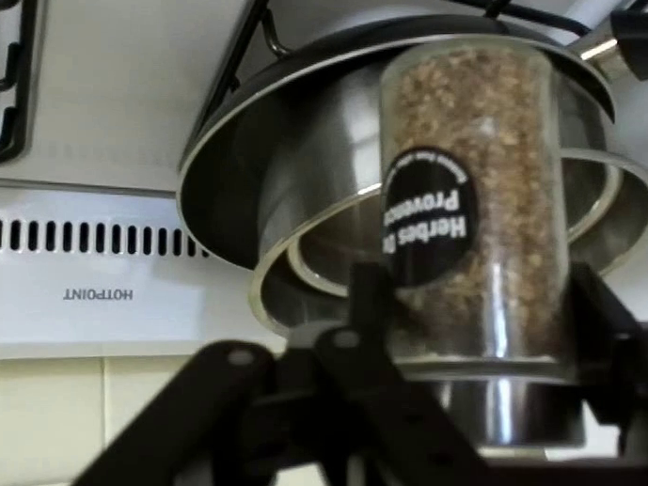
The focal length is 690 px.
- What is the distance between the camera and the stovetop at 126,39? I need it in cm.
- ~39.1 cm
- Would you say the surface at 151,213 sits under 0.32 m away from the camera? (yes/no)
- no
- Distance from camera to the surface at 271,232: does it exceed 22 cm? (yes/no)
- yes
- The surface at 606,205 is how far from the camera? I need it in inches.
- ~14.4 in
